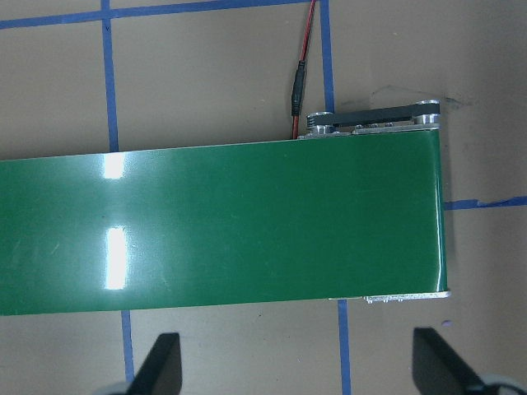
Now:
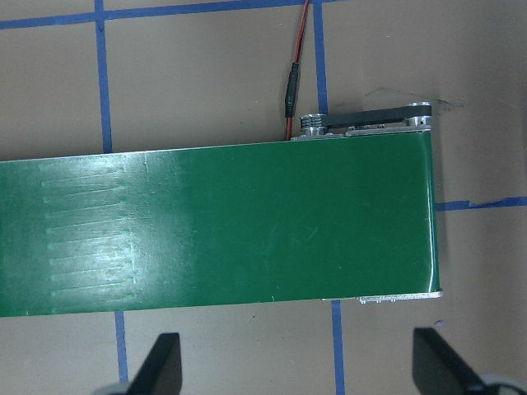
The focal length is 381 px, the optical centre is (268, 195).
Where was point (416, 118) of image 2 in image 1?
[424, 117]
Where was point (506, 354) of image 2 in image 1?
[515, 355]
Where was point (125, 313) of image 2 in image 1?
[132, 312]
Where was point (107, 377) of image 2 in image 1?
[114, 375]
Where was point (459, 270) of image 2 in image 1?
[466, 270]
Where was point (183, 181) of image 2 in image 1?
[189, 180]
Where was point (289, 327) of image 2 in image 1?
[295, 327]
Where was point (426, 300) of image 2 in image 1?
[433, 300]
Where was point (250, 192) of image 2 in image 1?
[256, 191]
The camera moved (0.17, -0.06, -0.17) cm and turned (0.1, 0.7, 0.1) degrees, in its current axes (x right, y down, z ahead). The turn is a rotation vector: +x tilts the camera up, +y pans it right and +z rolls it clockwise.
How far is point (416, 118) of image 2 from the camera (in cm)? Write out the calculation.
In image 1: (424, 117)
Lens distortion: small
With the camera's turn undone = (424, 117) rotated by (-0.1, -0.7, -0.1) degrees = (418, 118)
Shift in x = 418 − 416 = 2 px, too small to triangulate
Depth by eye ≈ 35.3 cm
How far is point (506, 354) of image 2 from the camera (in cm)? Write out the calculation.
In image 1: (515, 355)
Lens distortion: small
With the camera's turn undone = (515, 355) rotated by (-0.1, -0.7, -0.1) degrees = (509, 354)
Shift in x = 509 − 506 = 3 px, too small to triangulate
Depth by eye ≈ 42.2 cm
